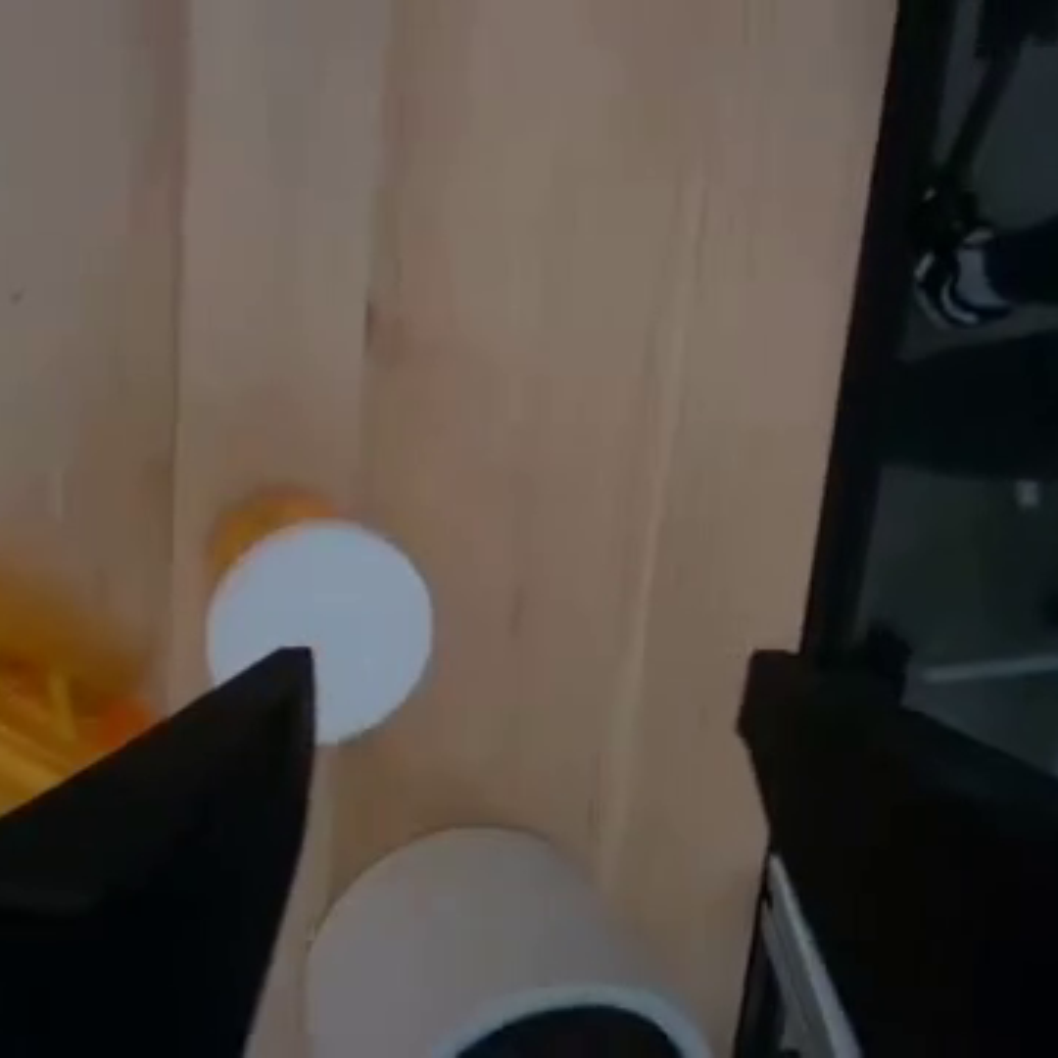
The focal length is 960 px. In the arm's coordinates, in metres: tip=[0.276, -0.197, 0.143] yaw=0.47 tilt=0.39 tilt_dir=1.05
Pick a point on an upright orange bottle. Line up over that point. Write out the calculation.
Upright orange bottle: at (315, 618)
Going straight down, the gripper lands at: (377, 578)
Offset right in the image: about -0.013 m
Offset up in the image: about -0.007 m
Image right, in the arm's axes = (cos(yaw), sin(yaw)) = (cos(0.47), sin(0.47)) = (0.892, 0.453)
Image up, in the arm's axes = (-sin(yaw), cos(yaw)) = (-0.453, 0.892)
Move = offset right * image right + offset up * image up = -0.013 * (0.892, 0.453) + (-0.007) * (-0.453, 0.892) = (-0.008, -0.012) m
Goal = tip + move = (0.276, -0.197) + (-0.008, -0.012) = (0.268, -0.209) m
Distance to move = sqrt((-0.008)^2 + (-0.012)^2) = 0.014 m
Already lined up (within 0.02 m)? 0.014 < 0.02, so yes
